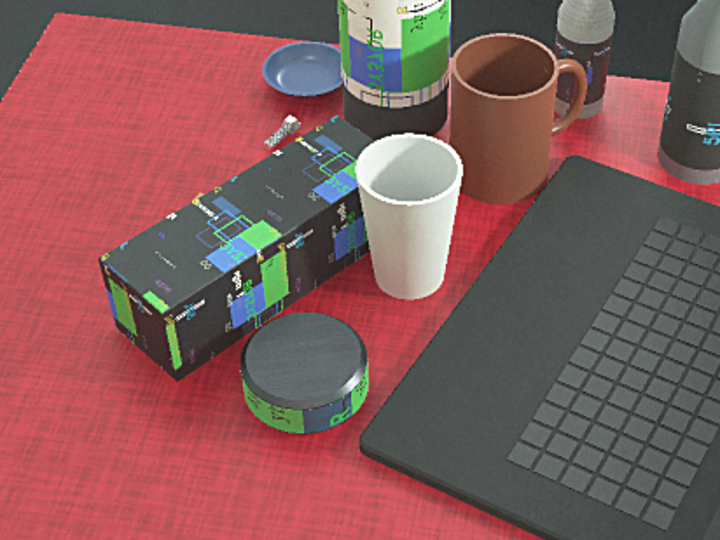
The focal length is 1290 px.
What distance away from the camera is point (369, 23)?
3.235 feet

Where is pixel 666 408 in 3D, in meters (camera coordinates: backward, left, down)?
(-0.853, -0.206, 0.093)

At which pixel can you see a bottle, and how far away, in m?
[586,35], 1.024 m

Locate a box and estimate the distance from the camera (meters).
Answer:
(242, 250), 0.884 meters

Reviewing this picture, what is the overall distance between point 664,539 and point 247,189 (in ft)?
1.239

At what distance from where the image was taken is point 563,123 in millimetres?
1034

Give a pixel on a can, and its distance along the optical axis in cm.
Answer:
(304,373), 85.4 cm

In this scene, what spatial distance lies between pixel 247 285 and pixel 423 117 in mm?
244

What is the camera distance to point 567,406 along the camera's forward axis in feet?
2.806

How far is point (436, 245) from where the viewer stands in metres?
0.906

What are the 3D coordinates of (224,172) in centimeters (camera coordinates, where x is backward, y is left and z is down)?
(-104.9, 10.8, -7.8)

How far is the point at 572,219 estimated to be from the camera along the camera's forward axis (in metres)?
0.983

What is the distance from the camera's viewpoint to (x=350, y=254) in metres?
0.964

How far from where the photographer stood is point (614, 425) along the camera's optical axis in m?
0.843

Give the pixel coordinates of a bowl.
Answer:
(304, 69)

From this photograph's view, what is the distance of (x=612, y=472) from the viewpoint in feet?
2.678

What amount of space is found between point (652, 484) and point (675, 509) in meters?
0.022
